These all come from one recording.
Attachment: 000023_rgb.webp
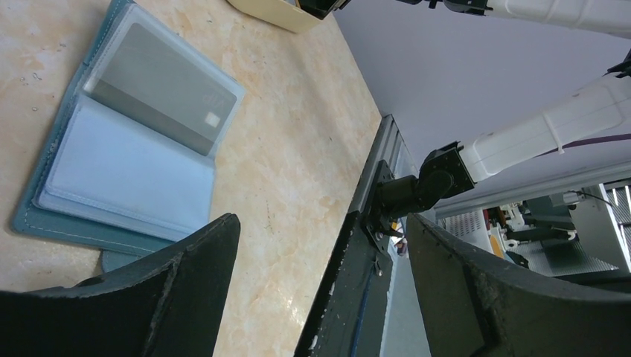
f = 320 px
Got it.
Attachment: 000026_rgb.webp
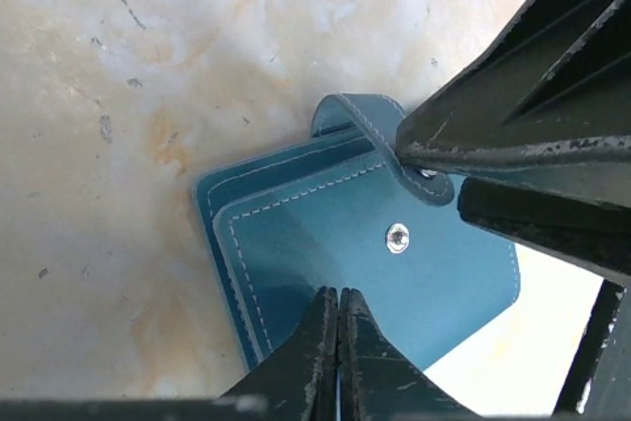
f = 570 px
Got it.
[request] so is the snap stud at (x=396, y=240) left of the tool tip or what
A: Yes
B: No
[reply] B
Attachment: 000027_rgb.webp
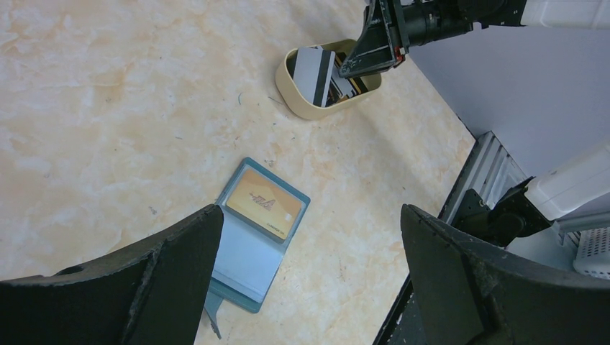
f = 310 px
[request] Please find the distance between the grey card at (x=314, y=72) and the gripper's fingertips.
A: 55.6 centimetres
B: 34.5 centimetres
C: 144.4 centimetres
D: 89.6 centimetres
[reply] B
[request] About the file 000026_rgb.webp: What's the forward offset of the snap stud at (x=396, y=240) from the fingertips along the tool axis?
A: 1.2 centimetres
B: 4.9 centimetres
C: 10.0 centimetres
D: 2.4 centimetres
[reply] D
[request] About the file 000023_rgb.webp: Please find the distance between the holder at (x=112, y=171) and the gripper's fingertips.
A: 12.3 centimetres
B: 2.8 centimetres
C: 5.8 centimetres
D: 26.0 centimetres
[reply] A
